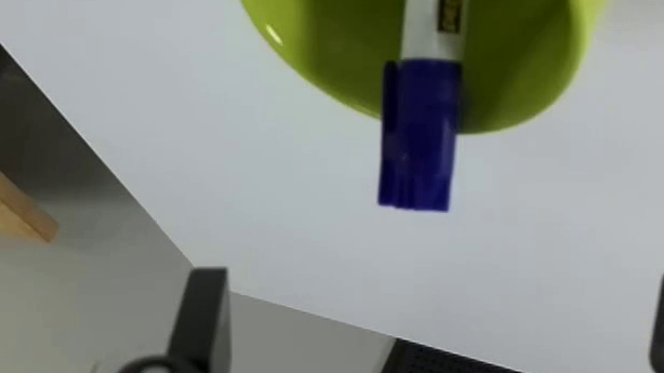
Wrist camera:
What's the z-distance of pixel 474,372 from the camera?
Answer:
0.972 meters
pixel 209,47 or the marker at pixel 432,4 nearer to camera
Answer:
the marker at pixel 432,4
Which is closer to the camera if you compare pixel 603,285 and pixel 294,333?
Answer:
pixel 603,285
